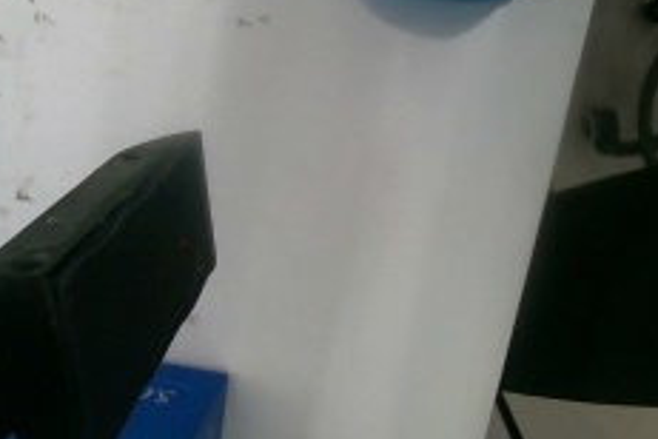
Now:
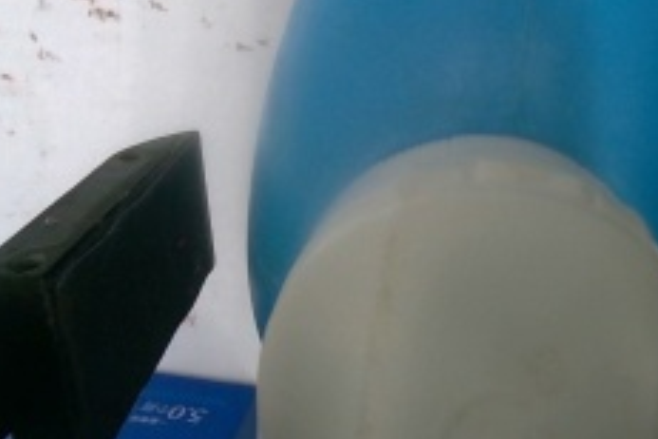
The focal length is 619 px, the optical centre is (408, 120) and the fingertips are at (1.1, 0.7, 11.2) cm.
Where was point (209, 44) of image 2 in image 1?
[210, 17]
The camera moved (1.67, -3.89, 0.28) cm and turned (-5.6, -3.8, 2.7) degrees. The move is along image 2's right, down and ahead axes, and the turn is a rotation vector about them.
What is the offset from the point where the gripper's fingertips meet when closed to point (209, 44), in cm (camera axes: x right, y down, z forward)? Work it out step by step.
In image 1: (210, 17)
Lens distortion: small
With the camera's turn undone = (210, 17) rotated by (5.6, 3.8, -2.7) degrees = (245, -35)
Disparity in y = -35 - 44 = -79 px
Pixels from centre = -35 - 120 = -155 px
Depth = (focal length * move down - pixels from centre * move ahead) / disparity = (619 * (-3.89) - (-155) * 0.28) / (-79) = (-2407.91 - (-43.4)) / (-79) = -2364.51 / (-79) = 29.9 cm
Right of the camera = (x - centre x) * depth / focal length = (209 - 408) * 29.9 / 619 = -9.6 cm
Down from the camera = (y - centre y) * depth / focal length = (44 - 120) * 29.9 / 619 = -3.7 cm
From the fingertips = (right, down, depth) - fingertips = (-9.6, -3.7, 29.9) - (1.1, 0.7, 11.2) = (-10.7, -4.4, 18.7) cm
Between the fingers? no
